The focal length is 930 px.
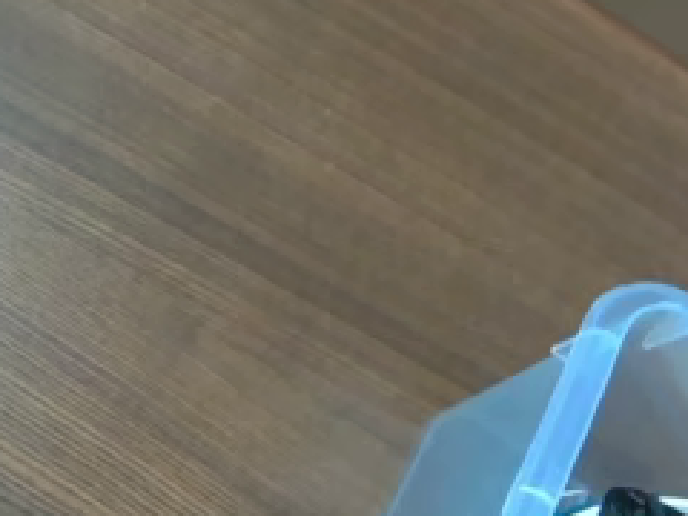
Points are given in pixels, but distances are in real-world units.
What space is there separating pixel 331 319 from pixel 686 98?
250 millimetres

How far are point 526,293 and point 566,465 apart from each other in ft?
0.605

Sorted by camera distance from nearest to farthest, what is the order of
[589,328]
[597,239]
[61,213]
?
[589,328]
[61,213]
[597,239]

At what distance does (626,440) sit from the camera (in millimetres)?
392

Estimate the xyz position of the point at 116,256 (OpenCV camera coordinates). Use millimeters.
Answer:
(-97, -1, 388)

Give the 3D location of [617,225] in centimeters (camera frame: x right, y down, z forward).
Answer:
(13.1, -1.7, 49.6)

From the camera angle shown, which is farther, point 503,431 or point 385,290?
point 385,290

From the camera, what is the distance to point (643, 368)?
35.0cm

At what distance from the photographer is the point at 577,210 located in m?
0.489

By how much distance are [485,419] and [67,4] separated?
0.256 metres

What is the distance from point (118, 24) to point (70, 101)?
0.158 feet

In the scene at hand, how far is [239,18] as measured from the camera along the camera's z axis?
449mm

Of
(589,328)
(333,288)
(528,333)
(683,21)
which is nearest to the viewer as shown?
(589,328)

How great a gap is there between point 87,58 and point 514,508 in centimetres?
26.5

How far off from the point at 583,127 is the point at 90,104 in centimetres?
25.4

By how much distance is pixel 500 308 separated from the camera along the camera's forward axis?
0.455 metres

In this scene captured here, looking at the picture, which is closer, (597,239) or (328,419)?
(328,419)

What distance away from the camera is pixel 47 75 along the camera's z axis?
1.311 feet

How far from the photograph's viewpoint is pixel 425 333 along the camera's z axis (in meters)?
0.435

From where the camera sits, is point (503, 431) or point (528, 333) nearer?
point (503, 431)

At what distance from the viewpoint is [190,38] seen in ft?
1.427

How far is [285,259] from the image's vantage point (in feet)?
1.375

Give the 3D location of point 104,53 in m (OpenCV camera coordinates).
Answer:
(-0.110, -0.095, 0.414)
